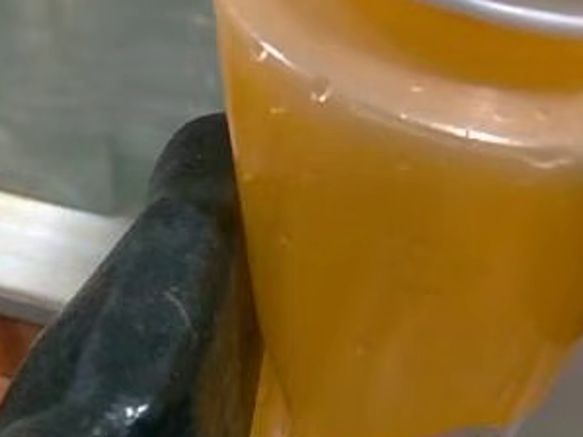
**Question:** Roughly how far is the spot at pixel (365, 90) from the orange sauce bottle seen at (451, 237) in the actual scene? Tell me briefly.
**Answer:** About 1.4 cm apart.

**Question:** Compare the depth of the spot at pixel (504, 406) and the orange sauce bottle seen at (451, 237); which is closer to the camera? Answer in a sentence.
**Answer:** Pretty sure it's the orange sauce bottle seen at (451, 237).

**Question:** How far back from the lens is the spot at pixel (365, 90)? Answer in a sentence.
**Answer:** It's roughly 5.6 cm from the lens.

